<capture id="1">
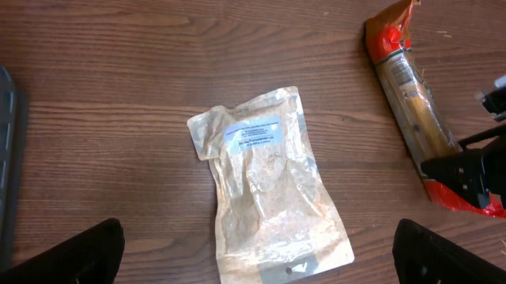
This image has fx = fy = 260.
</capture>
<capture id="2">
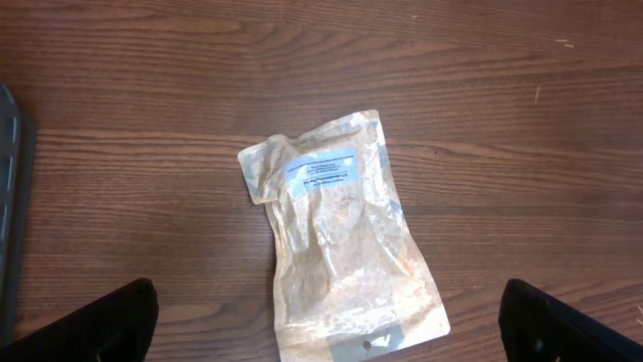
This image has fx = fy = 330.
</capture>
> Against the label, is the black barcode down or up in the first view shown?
up
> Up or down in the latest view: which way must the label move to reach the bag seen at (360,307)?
down
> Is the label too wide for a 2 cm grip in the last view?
yes
